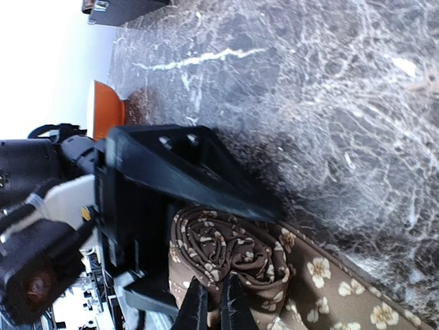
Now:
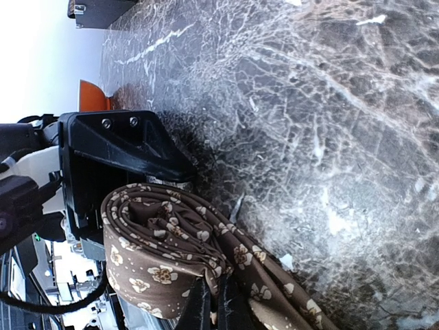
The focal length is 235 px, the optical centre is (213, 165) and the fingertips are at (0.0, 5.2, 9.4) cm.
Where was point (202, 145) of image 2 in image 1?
[275, 186]
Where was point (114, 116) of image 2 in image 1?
[172, 134]
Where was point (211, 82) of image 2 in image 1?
[293, 123]
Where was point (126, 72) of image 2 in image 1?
[152, 79]
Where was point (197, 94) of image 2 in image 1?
[270, 130]
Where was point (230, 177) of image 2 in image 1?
[310, 224]
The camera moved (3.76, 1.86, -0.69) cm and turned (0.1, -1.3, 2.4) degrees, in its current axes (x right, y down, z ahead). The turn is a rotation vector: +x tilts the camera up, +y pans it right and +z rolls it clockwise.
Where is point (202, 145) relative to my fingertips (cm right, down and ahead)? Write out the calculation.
In image 1: (275, 186)
Lens distortion: small
Without the rotation = (275, 186) rotated by (-0.1, 1.3, -2.4) degrees = (282, 184)
Parallax in x = 282 − 202 = 80 px
Pixels from centre = 282 − 213 = 69 px
Depth = (focal length × move right − pixels from centre × move ahead) ÷ parallax = (235 × 3.76 − 69 × (-0.69)) ÷ 80 = (883.6 − (-47.61)) ÷ 80 = 931.21 ÷ 80 = 11.6 cm
Right of the camera = (x − centre x) × depth ÷ focal length = (202 − 213) × 11.6 ÷ 235 = -0.5 cm
Down from the camera = (y − centre y) × depth ÷ focal length = (145 − 165) × 11.6 ÷ 235 = -1.0 cm
From the fingertips = (right, down, depth) − fingertips = (-0.5, -1.0, 11.6) − (0.0, 5.2, 9.4) = (-0.5, -6.2, 2.2) cm
Would closing now pinch that exact spot? no
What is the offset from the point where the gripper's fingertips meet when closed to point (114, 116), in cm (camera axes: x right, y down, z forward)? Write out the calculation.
In image 1: (172, 134)
Lens distortion: too large to triangulate
Depth by eye ≈ 13.9 cm
Right of the camera ≈ -6.3 cm
Down from the camera ≈ -3.1 cm
From the fingertips = (right, down, depth) − fingertips = (-6.3, -3.1, 13.9) − (0.0, 5.2, 9.4) = (-6.3, -8.3, 4.5) cm
Would closing now pinch that exact spot? no
